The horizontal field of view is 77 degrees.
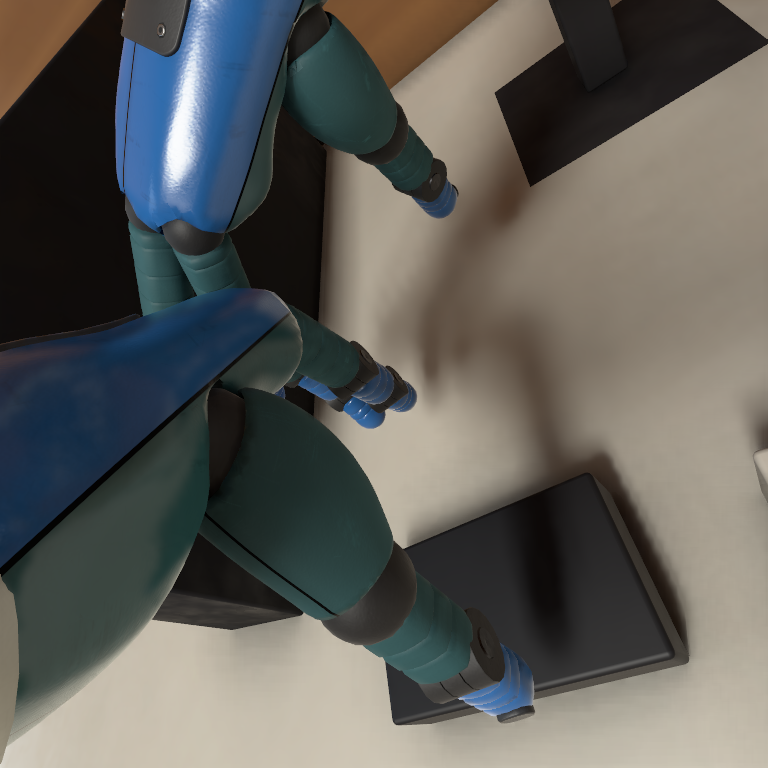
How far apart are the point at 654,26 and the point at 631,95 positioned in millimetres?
57

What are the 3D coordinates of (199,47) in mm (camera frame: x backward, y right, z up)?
(-115, -44, 81)

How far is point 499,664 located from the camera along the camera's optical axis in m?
0.115

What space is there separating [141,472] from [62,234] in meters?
0.215

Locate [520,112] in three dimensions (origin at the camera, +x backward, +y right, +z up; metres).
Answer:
(-0.338, 0.096, 0.190)

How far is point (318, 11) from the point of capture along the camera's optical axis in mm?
126

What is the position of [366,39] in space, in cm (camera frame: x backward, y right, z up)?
(-45.5, -1.7, 32.6)

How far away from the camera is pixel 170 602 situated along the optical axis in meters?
0.217

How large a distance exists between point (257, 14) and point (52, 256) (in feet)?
0.521

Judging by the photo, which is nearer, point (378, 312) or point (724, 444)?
point (724, 444)

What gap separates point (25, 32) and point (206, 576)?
20.72 inches

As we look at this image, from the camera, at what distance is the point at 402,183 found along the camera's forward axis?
0.190 metres

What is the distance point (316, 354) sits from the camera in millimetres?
149

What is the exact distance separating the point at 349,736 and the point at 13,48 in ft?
2.034

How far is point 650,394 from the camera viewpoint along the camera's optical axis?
0.643 ft

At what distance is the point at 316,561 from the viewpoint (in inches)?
3.41

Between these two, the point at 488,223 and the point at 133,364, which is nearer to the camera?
the point at 133,364

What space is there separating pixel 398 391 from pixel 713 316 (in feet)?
0.431

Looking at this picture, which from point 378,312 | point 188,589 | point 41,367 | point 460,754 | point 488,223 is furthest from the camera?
point 378,312

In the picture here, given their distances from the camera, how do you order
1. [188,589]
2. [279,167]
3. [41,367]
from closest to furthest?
[41,367] → [188,589] → [279,167]

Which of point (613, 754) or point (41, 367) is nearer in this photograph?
point (41, 367)

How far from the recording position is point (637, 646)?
14.0 centimetres

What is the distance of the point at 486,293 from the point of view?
0.913 ft
